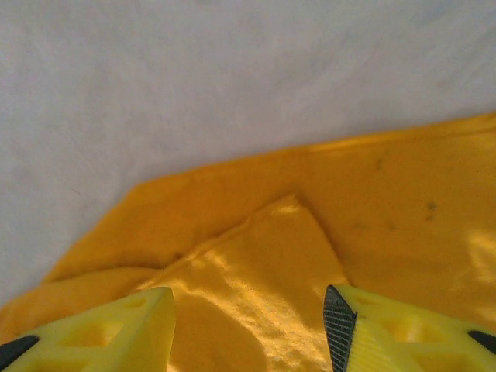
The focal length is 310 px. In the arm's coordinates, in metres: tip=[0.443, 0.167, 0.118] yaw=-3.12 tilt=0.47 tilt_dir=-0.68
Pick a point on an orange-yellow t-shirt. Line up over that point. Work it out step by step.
Orange-yellow t-shirt: pixel (349, 210)
Where the gripper would land: (307, 220)
Offset right in the picture ≈ 0.023 m
Offset up in the picture ≈ 0.008 m
Picture right, in the arm's axes = (cos(yaw), sin(yaw)) = (cos(-3.12), sin(-3.12)) = (-1.000, -0.022)
Picture up, in the arm's axes = (-sin(yaw), cos(yaw)) = (0.022, -1.000)
Move = offset right × picture right + offset up × picture up = 0.023 × (-1.000, -0.022) + 0.008 × (0.022, -1.000) = (-0.023, -0.009) m
New position = tip + move = (0.443, 0.167) + (-0.023, -0.009) = (0.420, 0.158) m
Length of the move = √((-0.023)² + (-0.009)²) = 0.025 m
Lined up already (within 0.02 m)? 0.025 ≥ 0.02, so no
